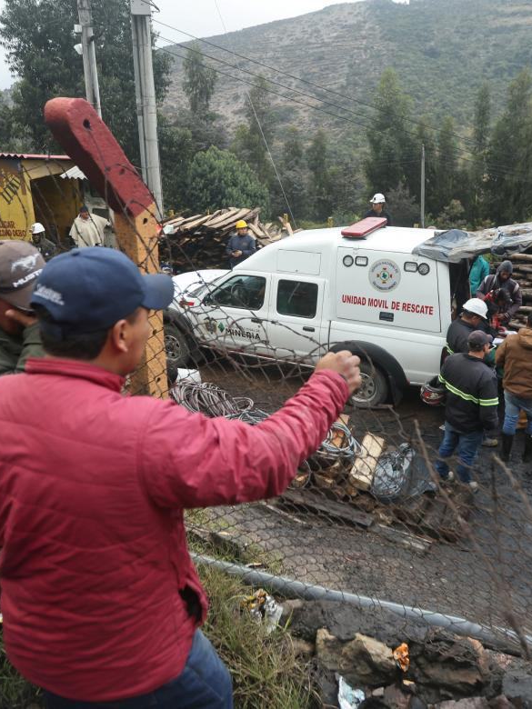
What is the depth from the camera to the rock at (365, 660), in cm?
244.5
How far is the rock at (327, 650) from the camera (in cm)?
254.3
